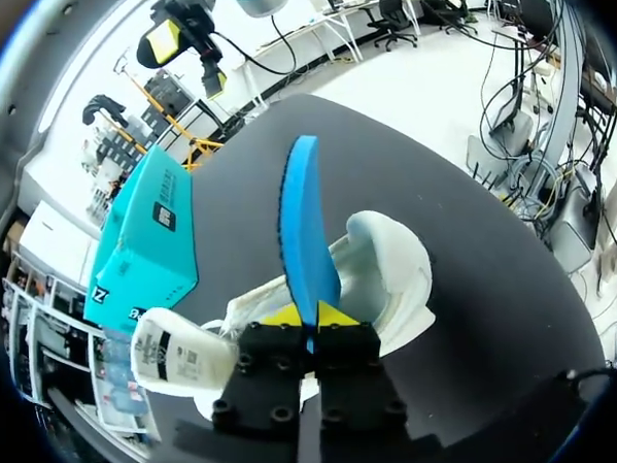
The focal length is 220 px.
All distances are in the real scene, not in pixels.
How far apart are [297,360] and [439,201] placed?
223mm

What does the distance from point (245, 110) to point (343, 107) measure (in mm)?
2777

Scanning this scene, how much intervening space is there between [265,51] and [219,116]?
3.626ft

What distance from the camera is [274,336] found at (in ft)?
0.259

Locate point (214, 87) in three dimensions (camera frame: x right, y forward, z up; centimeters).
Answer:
(-10.9, 19.3, 16.6)

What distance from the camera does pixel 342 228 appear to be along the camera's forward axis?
256mm

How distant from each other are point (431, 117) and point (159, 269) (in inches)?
66.97

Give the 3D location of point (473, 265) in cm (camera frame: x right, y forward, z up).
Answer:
(16.2, 16.6, -3.5)

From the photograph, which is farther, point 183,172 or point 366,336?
point 183,172

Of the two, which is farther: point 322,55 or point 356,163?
point 322,55

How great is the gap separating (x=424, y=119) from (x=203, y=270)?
1602mm

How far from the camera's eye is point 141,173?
0.341m

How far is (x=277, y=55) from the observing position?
7.176 ft

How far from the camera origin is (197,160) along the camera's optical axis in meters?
2.693

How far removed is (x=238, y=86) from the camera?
7.454 feet

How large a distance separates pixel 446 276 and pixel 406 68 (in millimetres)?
2446

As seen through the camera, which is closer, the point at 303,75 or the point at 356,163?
the point at 356,163

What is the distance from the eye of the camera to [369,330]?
84 millimetres

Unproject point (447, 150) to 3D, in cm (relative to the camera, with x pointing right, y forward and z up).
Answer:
(83.7, 104.2, 48.2)

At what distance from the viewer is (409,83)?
1.497 meters

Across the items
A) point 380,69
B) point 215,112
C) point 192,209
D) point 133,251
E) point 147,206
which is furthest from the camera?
point 215,112

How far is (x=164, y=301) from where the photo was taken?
0.320 metres

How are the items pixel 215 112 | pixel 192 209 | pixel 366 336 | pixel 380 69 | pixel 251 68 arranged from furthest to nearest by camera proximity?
pixel 215 112, pixel 251 68, pixel 380 69, pixel 192 209, pixel 366 336
